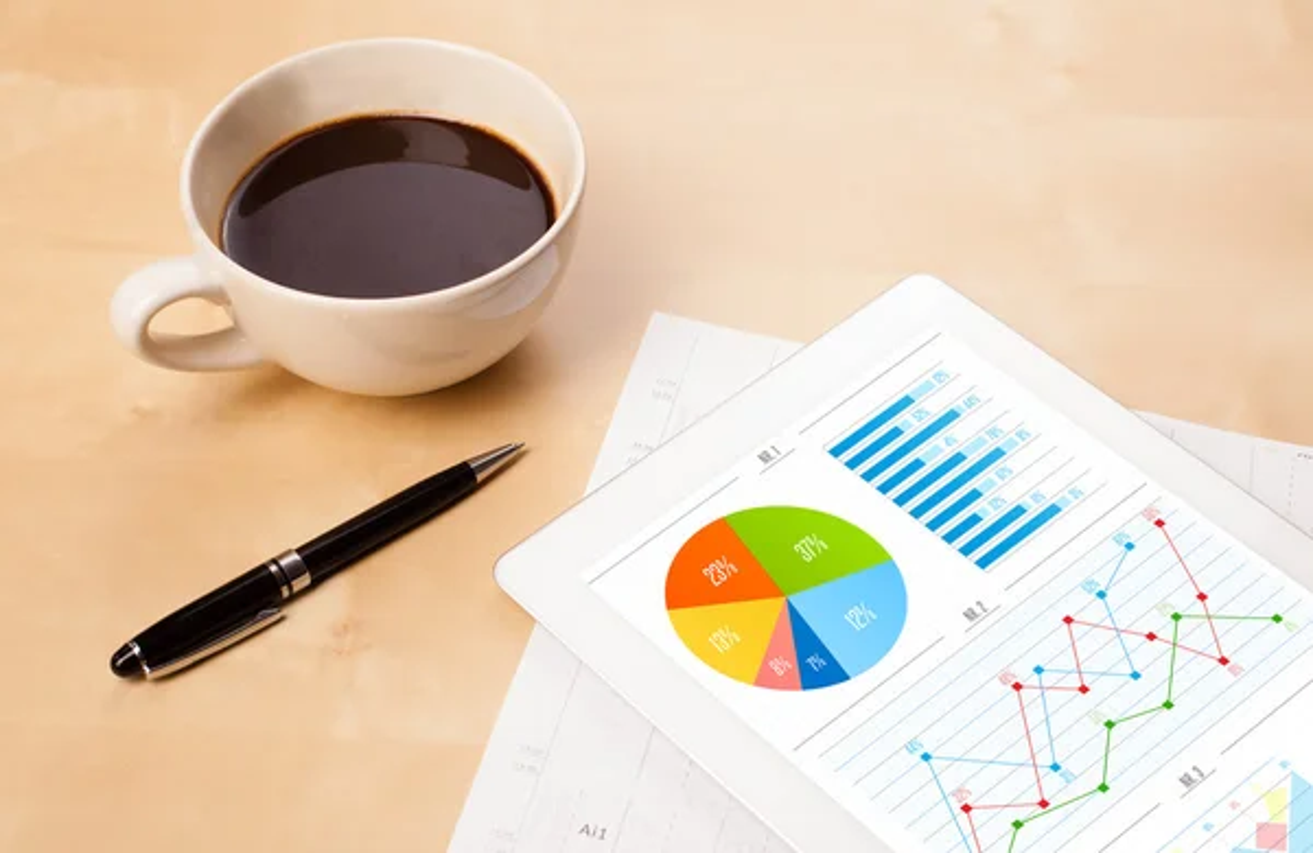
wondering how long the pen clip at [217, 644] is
Along its longest axis, the pen clip at [217, 644] measures 38mm.

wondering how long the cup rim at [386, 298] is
Along its longest axis, the cup rim at [386, 298] measures 104mm.

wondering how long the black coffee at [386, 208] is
Along its longest axis, the black coffee at [386, 208] measures 87mm.

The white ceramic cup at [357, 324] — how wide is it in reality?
The white ceramic cup at [357, 324] is roughly 94mm across.

